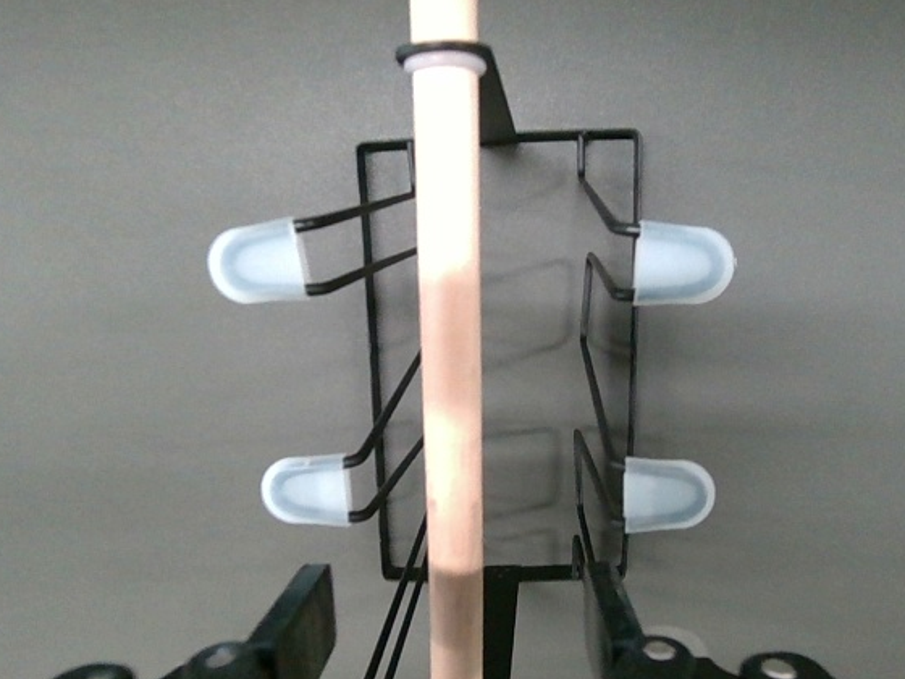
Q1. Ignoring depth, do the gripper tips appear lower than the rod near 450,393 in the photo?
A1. yes

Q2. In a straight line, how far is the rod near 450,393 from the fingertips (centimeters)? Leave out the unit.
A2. 6.4

